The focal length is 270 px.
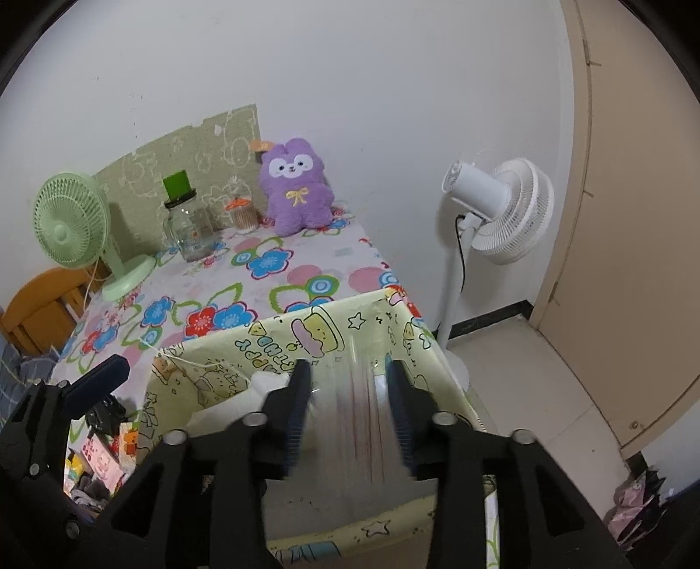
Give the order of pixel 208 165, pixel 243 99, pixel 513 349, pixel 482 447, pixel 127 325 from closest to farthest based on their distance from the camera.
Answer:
pixel 482 447 < pixel 127 325 < pixel 243 99 < pixel 208 165 < pixel 513 349

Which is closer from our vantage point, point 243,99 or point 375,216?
point 243,99

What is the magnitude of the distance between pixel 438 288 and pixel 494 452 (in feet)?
2.989

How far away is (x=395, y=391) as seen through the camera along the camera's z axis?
103 mm

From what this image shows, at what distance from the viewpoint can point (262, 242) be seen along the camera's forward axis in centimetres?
51.5

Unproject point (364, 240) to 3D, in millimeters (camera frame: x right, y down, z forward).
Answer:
(29, -104, 465)

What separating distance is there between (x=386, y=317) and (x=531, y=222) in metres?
0.474

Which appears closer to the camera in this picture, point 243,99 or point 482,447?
point 482,447

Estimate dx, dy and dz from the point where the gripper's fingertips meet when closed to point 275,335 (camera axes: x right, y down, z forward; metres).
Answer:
(-0.054, -0.011, 0.063)

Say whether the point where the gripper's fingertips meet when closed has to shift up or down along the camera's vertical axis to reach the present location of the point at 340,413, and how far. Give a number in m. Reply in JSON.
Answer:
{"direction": "down", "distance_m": 0.055}

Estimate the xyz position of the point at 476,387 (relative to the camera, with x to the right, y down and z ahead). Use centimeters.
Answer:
(52.7, 35.7, 97.7)

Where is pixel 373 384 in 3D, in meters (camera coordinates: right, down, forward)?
(0.021, 0.069, 0.215)

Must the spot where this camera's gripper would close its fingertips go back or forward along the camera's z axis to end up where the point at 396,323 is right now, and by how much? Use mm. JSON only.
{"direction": "forward", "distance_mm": 61}

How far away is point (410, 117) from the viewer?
1.801 feet

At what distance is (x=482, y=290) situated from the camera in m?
1.012

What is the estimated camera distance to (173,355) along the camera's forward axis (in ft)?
0.570

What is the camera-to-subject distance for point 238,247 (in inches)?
20.21

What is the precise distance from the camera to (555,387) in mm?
876

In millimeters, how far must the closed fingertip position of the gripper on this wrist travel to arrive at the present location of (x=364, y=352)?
92

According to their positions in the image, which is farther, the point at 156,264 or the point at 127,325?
the point at 156,264

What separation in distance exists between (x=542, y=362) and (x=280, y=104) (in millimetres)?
1378

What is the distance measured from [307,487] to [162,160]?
69.3 cm

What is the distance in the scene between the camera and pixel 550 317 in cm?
101.1

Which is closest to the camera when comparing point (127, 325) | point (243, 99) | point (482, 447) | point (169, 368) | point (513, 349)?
point (482, 447)

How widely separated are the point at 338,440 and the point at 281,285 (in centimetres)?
25.5

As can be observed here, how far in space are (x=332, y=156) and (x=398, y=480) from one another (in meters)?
0.635

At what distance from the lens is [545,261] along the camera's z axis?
96.1cm
